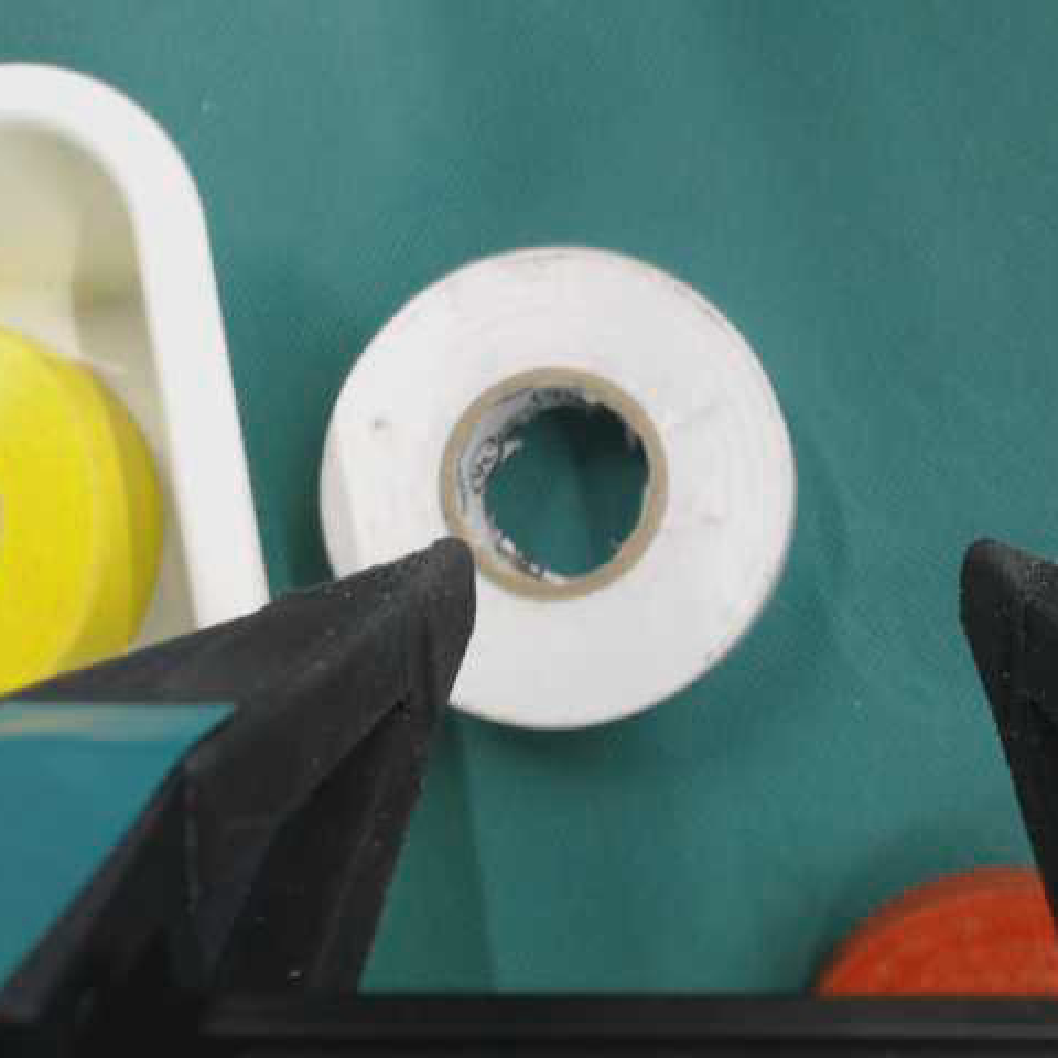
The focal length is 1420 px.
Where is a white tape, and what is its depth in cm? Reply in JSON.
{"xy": [523, 331], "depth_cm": 23.0}
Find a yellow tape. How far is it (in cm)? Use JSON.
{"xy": [71, 505], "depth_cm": 23.2}
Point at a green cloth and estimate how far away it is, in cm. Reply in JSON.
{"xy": [1052, 263], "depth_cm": 24.0}
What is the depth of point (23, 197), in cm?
23.4
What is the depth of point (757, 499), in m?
0.223
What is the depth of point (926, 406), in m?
0.240
